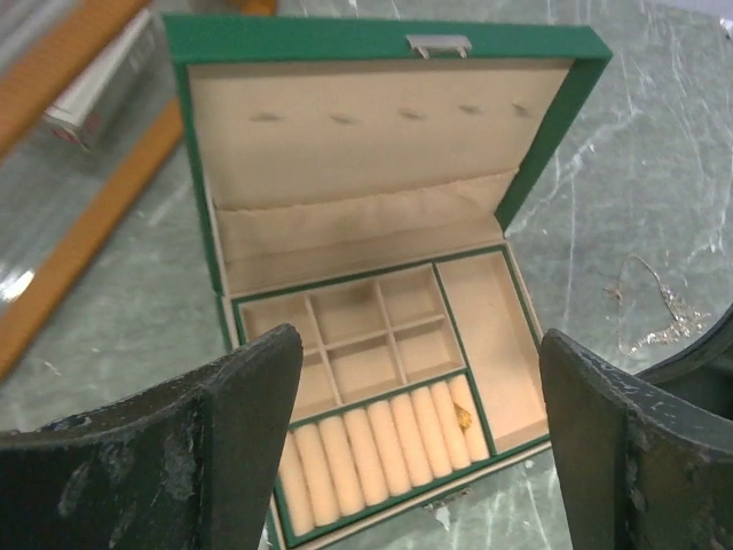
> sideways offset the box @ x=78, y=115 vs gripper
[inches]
About 9.3 in left.
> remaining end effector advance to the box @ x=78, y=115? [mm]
206 mm from the fingertips.
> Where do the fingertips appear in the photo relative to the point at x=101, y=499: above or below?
The fingertips appear above the point at x=101, y=499 in the photo.
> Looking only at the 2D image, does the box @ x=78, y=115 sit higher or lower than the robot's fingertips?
The box @ x=78, y=115 is higher in the 2D image.
